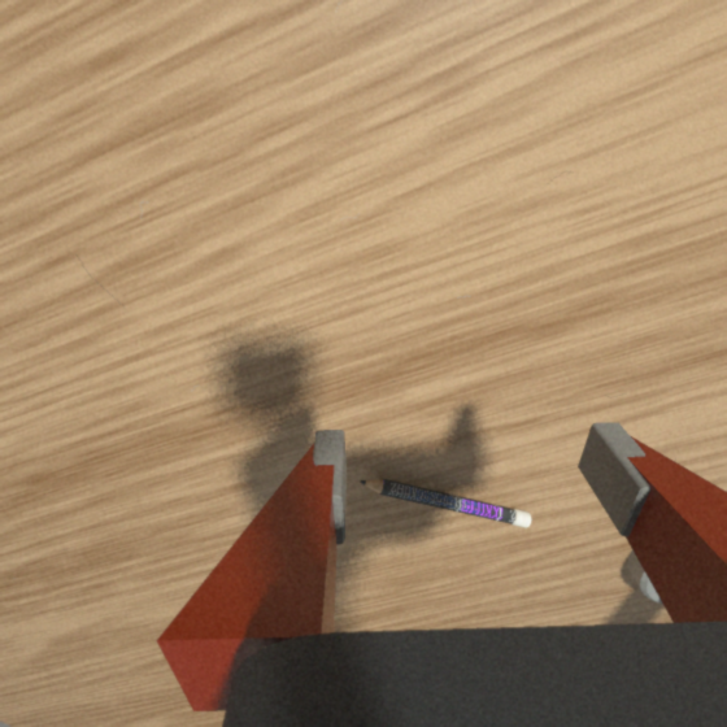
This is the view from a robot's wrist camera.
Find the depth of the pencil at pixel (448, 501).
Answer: 27.5 centimeters
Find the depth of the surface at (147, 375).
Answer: 22.8 centimeters
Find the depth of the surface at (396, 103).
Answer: 16.2 centimeters
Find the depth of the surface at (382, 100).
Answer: 16.2 centimeters
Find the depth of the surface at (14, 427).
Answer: 24.6 centimeters
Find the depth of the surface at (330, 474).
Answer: 11.6 centimeters
